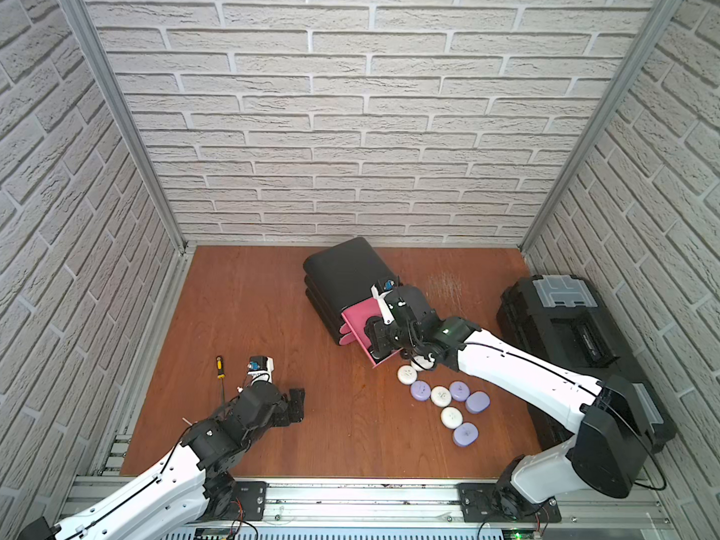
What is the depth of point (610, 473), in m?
0.429
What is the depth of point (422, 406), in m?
0.890
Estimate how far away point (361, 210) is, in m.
1.157
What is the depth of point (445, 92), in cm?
88.0
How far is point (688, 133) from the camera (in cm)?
69.1
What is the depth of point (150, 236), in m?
1.080
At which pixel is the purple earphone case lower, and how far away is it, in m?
(465, 433), 0.826 m
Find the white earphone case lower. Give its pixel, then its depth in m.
(451, 417), 0.853 m
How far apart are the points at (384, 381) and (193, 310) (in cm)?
58.9
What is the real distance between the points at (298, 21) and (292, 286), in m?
0.668
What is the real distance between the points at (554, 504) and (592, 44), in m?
0.997
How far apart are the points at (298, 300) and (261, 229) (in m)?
0.299
